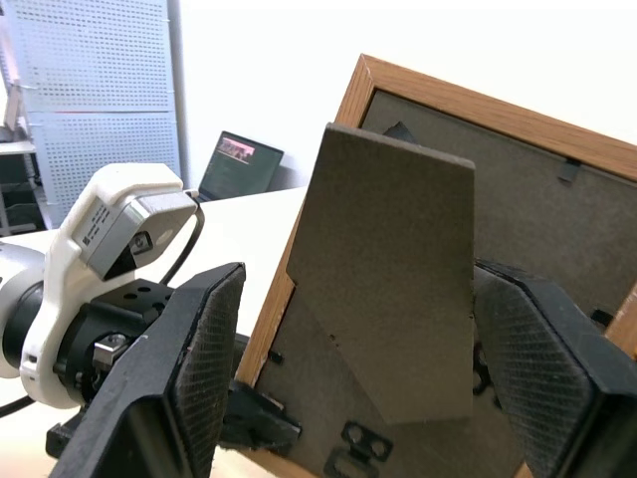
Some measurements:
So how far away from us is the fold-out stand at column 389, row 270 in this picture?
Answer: 10.6 cm
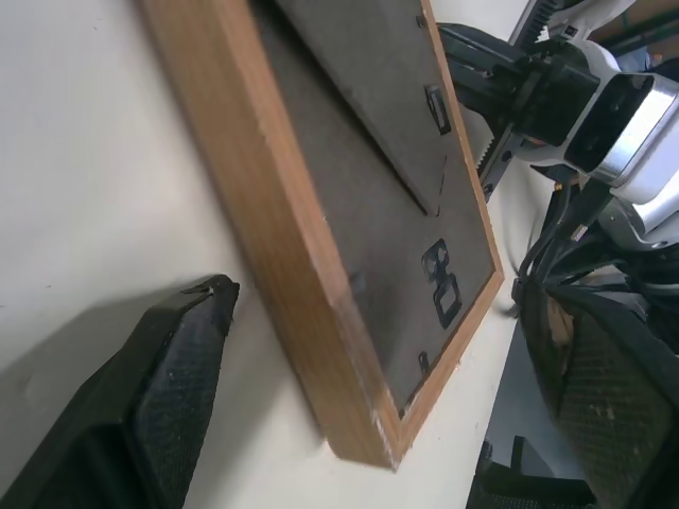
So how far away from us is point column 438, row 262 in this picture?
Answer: 14.2 cm
